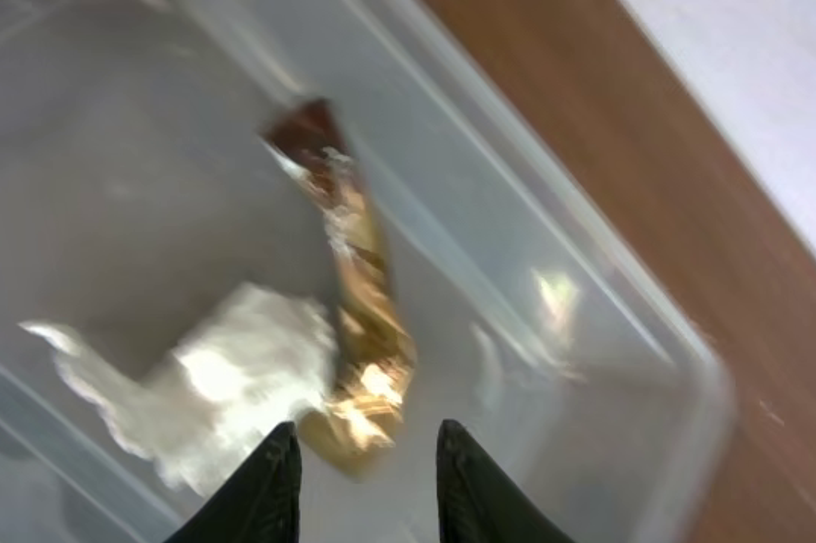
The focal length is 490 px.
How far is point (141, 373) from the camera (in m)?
0.211
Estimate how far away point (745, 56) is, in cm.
30.4
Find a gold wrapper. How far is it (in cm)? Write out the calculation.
Position in the image: (349, 431)
Edges: (322, 101), (365, 465)
Apparent size = sqrt((365 - 322)^2 + (465 - 101)^2) = 367 px
True size: about 15.7 cm
Depth = focal length * true size / apparent size = 490 * 15.7 / 367 = 21.0 cm
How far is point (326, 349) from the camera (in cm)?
21.0
